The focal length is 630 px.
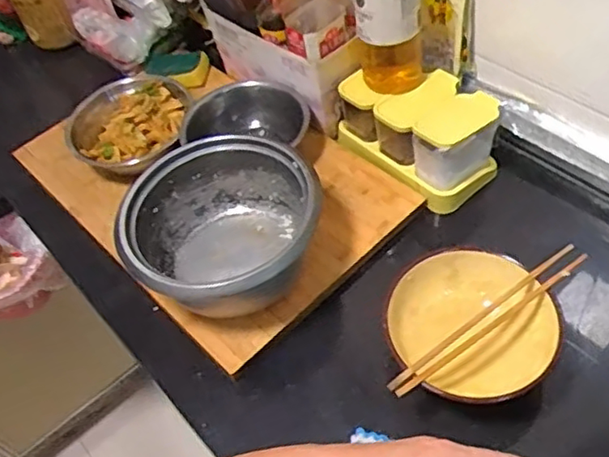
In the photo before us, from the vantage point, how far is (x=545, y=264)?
672 millimetres

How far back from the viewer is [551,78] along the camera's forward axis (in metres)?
0.887

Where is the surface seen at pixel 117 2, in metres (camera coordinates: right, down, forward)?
(-0.306, -0.370, 1.026)

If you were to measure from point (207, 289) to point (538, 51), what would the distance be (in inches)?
22.53

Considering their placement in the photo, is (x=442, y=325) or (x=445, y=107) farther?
(x=445, y=107)

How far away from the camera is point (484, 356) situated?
2.221 feet

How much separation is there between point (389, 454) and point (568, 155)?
1.832 ft

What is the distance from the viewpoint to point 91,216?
0.898m

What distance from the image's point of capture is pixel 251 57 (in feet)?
2.943

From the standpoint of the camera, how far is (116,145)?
873 millimetres

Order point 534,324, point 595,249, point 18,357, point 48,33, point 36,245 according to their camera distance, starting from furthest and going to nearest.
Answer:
point 18,357
point 48,33
point 36,245
point 595,249
point 534,324

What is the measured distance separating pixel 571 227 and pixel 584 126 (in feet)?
0.420

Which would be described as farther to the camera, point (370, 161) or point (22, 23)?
point (22, 23)

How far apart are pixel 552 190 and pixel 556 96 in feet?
0.402

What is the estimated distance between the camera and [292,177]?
2.520 feet

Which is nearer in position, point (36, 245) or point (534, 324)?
point (534, 324)

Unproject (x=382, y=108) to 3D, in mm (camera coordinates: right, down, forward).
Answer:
(101, -156, 814)

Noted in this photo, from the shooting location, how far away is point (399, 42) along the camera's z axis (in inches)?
29.85

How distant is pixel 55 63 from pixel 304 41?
2.071ft

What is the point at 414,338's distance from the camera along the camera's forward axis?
721 millimetres

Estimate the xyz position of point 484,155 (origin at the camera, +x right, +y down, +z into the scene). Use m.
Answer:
(0.232, -0.094, 0.807)

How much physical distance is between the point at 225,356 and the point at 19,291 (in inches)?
15.83

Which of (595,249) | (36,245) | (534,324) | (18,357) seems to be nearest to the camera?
(534,324)
